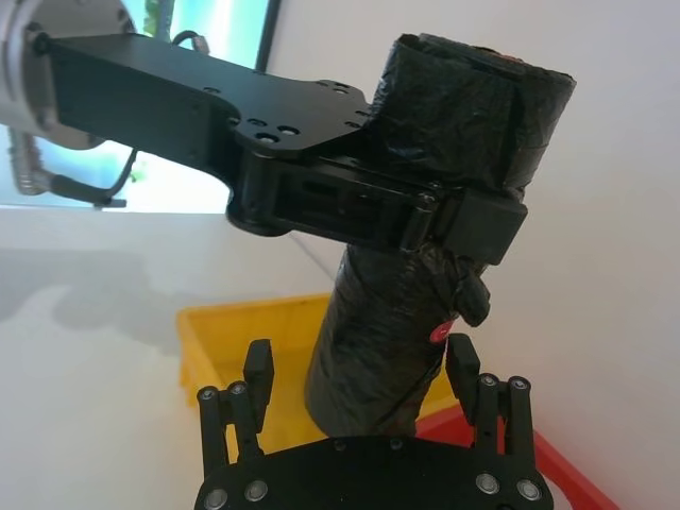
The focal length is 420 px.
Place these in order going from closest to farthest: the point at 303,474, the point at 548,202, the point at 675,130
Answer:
the point at 303,474 → the point at 675,130 → the point at 548,202

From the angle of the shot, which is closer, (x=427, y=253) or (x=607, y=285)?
(x=427, y=253)

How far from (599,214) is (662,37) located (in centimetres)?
13.2

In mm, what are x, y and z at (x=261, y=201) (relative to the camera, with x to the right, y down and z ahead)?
(-20, -14, 109)

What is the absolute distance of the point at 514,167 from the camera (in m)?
0.115

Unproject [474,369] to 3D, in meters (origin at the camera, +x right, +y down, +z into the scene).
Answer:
(0.050, 0.042, 0.153)

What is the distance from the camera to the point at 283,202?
110 mm

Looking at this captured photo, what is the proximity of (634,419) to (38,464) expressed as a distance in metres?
0.451

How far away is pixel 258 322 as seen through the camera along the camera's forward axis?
0.437m

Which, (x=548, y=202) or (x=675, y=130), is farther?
(x=548, y=202)

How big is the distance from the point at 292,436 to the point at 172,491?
110mm

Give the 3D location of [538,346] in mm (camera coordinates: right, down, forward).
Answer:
(194, 88, 401)

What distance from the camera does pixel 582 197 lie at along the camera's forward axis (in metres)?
0.355

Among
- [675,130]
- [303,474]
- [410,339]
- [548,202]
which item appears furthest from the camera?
[548,202]

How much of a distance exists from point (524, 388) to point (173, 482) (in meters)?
0.276

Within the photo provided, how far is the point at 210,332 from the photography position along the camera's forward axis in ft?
1.338

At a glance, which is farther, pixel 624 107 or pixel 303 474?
pixel 624 107

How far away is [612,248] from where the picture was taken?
1.104 ft

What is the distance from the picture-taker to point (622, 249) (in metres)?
0.331

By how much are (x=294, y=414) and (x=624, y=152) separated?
0.361 metres

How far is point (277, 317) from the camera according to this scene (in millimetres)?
448

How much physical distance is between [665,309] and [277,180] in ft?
1.106

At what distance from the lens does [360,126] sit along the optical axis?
0.415ft
